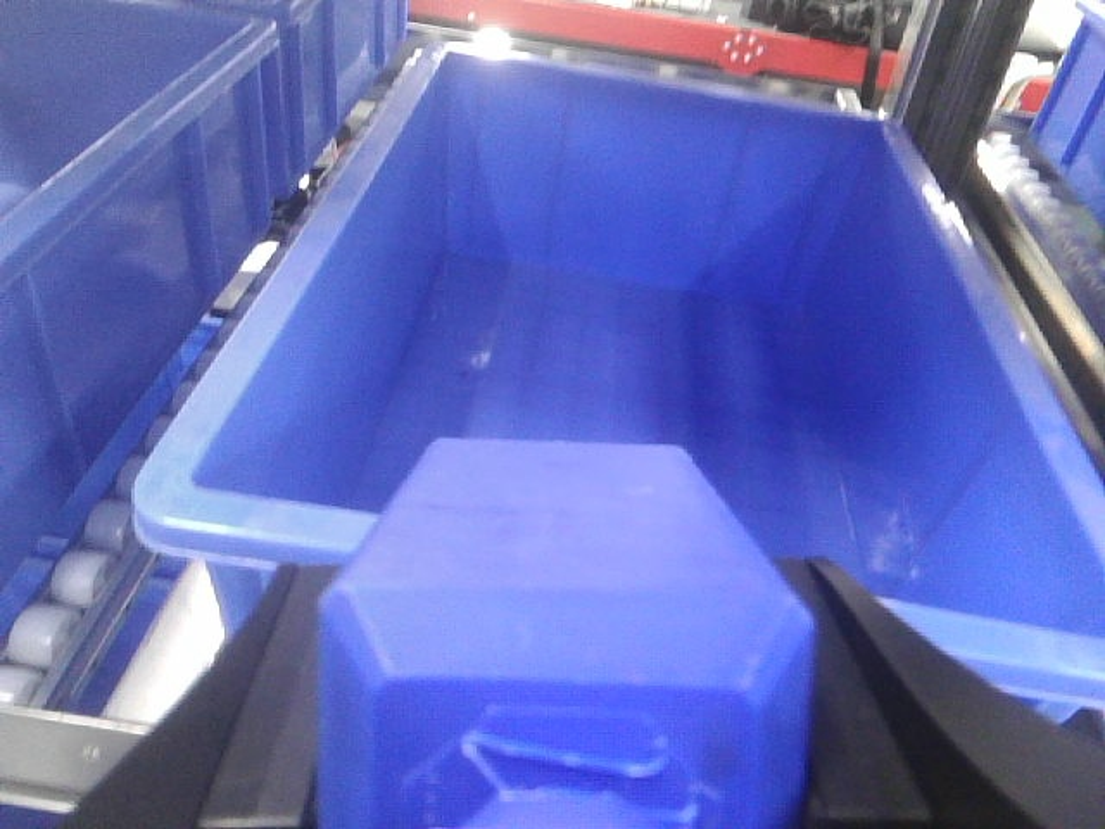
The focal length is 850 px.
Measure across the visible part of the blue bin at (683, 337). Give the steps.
Real size ≈ 34.3 cm
Opposite edges: (263, 294), (1045, 375)
Size in pixels = √((1045 - 263)² + (375 - 294)²) = 786 px
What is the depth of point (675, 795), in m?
0.066
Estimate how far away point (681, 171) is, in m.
0.642
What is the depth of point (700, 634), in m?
0.068
